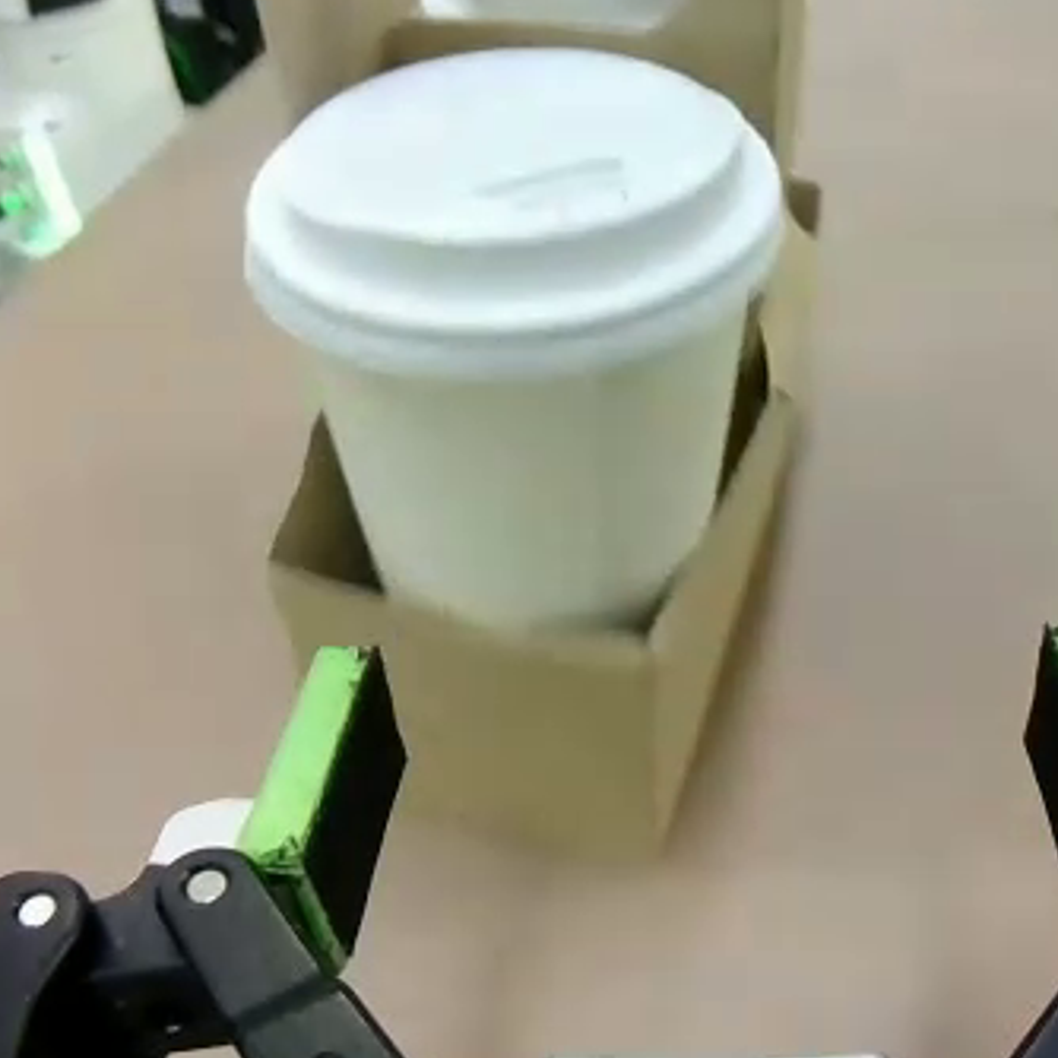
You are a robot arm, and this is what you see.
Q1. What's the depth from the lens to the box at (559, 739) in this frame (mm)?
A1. It's about 233 millimeters away.

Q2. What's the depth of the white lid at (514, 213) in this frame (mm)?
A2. It's about 164 millimeters away.

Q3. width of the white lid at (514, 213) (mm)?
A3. Best guess: 85 millimeters.

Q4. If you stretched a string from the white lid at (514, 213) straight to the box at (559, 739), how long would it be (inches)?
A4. About 4.8 inches.

